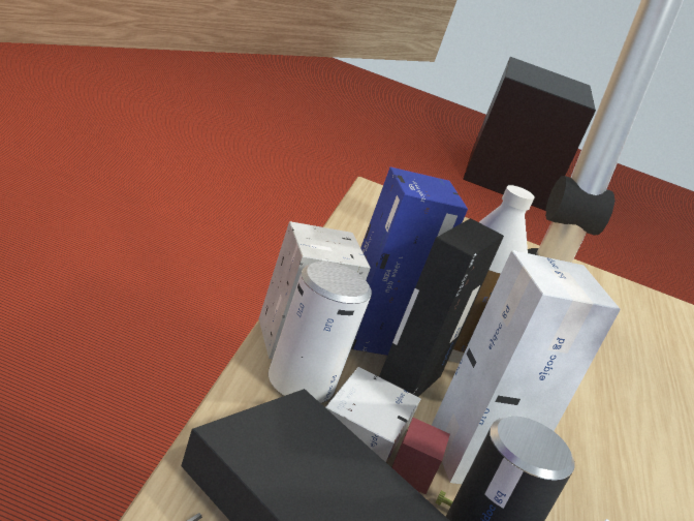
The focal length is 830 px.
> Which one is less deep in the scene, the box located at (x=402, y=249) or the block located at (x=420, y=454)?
The block.
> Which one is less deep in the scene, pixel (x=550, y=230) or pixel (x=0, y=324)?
Pixel (x=550, y=230).
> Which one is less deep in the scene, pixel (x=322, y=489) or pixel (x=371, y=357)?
Pixel (x=322, y=489).
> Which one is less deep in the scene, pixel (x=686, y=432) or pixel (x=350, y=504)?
Pixel (x=350, y=504).
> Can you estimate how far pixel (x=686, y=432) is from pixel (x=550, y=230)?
32.6 centimeters.
